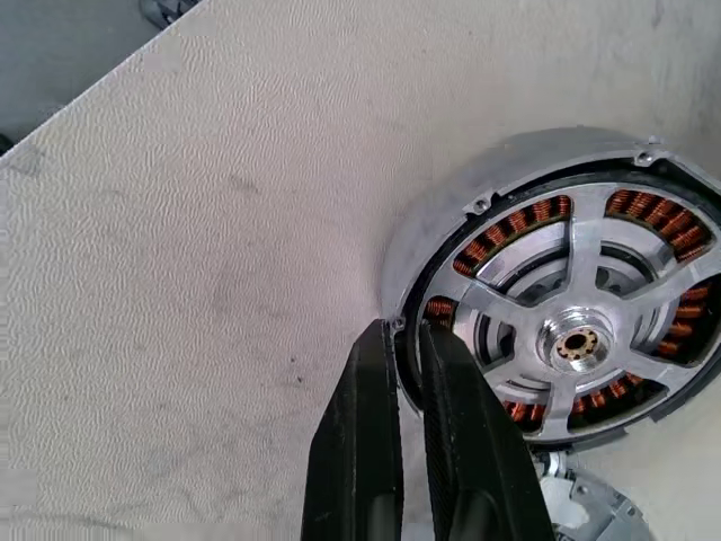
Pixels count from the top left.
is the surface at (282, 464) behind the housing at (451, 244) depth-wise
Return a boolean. True
